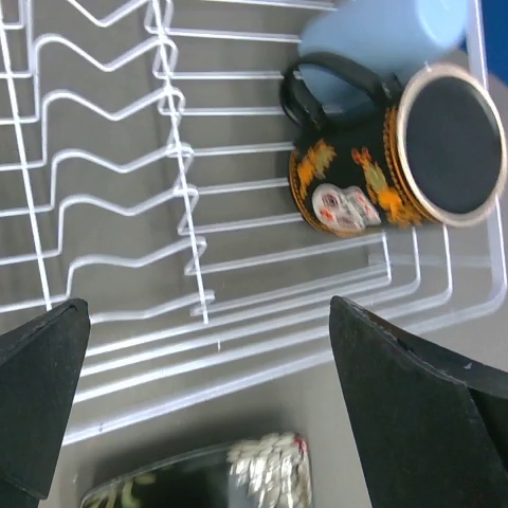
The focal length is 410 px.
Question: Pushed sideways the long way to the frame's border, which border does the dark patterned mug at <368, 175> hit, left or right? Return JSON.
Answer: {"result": "left"}

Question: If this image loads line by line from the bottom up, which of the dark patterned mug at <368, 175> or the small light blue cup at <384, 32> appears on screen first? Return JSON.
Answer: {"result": "the dark patterned mug"}

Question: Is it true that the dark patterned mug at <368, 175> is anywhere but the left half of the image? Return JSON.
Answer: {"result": "yes"}

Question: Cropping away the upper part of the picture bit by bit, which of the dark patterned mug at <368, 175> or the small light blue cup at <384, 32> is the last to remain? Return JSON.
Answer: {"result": "the dark patterned mug"}

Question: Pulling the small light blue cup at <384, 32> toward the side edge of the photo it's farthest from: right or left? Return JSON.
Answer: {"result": "left"}

